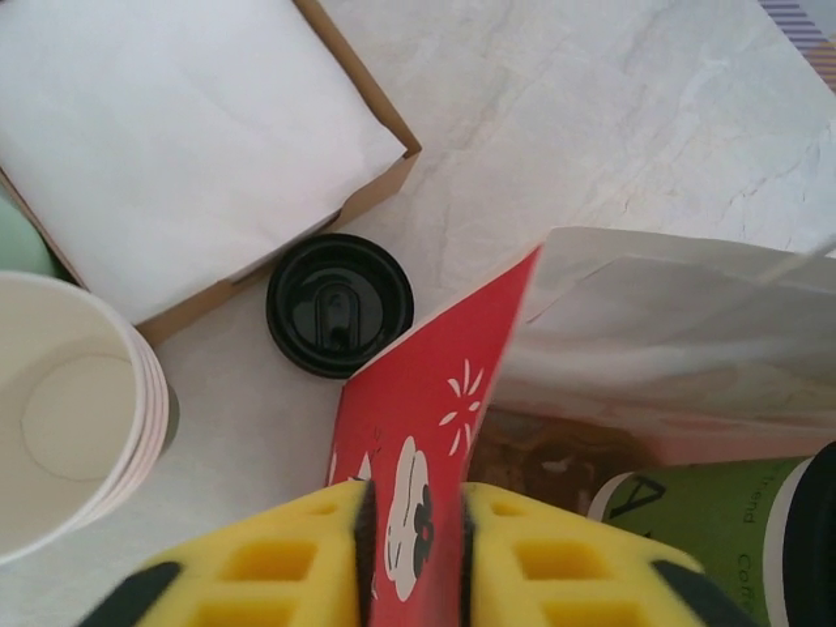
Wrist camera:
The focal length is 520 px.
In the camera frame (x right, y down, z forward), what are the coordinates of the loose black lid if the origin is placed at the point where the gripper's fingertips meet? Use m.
(-0.044, -0.042, 0.232)
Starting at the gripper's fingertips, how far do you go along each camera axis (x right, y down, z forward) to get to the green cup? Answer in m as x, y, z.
(0.097, 0.035, 0.080)
